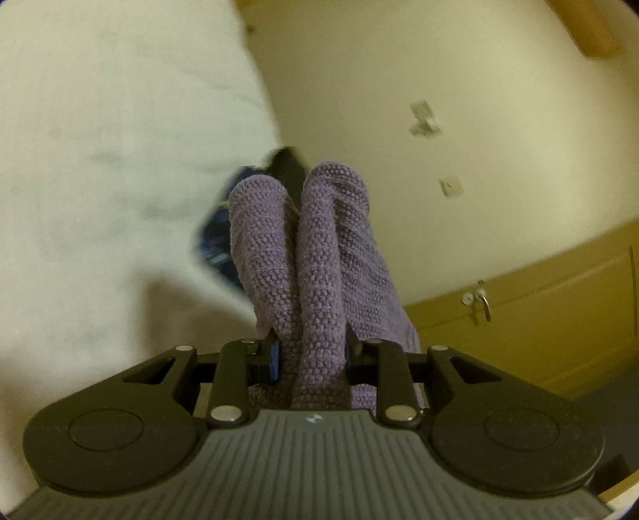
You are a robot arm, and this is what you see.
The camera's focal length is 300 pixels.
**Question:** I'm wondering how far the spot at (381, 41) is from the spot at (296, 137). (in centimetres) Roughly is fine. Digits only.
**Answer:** 67

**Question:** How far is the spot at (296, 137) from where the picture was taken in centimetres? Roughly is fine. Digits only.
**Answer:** 140

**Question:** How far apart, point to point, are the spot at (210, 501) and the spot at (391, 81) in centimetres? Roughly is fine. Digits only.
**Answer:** 153

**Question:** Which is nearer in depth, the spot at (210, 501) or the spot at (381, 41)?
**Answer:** spot at (210, 501)

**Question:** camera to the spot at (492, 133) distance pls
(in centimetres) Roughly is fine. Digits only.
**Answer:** 115

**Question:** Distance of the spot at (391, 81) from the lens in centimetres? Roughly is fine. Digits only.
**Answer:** 122

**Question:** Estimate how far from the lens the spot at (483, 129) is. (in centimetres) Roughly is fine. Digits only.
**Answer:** 116

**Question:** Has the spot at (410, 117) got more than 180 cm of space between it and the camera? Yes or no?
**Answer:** No.

